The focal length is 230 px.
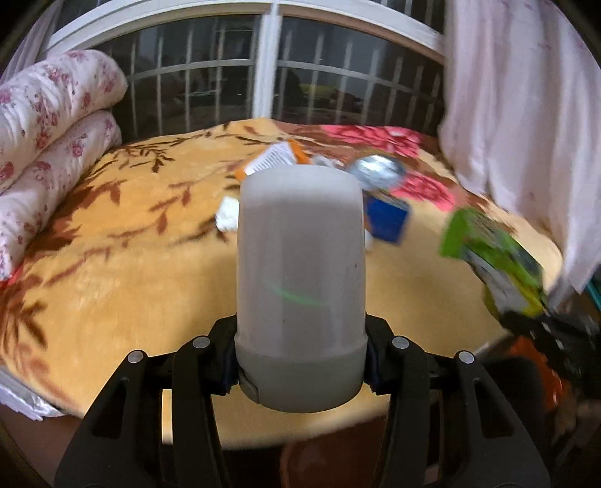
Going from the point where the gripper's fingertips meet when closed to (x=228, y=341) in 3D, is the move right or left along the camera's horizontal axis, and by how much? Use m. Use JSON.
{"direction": "left", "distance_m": 0.028}

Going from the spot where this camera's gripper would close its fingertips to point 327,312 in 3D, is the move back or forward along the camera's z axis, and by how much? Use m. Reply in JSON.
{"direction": "back", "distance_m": 0.058}

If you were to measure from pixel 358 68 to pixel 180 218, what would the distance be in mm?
802

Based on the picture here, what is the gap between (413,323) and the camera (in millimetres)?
166

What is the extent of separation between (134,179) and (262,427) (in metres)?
0.400

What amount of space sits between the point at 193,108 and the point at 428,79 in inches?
37.07

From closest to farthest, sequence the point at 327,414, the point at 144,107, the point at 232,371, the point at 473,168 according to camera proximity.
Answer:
the point at 232,371
the point at 327,414
the point at 473,168
the point at 144,107

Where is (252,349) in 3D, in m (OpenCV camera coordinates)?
(-0.017, 0.037, 0.074)

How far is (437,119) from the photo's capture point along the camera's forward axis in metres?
0.821

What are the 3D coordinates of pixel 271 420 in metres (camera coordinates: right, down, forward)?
(-0.020, 0.115, 0.117)

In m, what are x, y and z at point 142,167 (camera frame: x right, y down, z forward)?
(-0.305, -0.145, 0.347)

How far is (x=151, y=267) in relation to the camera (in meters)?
0.183

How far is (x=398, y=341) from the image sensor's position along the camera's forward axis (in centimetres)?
7.7

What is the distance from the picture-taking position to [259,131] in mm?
568

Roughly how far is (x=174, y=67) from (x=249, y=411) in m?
0.888

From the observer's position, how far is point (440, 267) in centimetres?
23.0

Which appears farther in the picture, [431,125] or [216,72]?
[431,125]

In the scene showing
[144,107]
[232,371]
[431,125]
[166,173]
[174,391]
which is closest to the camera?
[174,391]

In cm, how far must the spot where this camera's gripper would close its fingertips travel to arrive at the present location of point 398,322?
8.9

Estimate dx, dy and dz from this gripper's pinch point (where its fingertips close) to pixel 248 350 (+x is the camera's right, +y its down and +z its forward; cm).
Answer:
(-1.9, 0.3, -5.6)

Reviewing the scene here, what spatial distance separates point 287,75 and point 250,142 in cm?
35.7

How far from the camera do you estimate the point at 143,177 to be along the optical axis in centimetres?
31.8

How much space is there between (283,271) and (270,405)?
5.4 centimetres

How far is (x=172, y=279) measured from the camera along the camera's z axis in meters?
0.176

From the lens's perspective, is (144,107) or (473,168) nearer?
(473,168)

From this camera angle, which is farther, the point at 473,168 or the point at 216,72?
the point at 216,72

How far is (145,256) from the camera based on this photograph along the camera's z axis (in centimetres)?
19.2
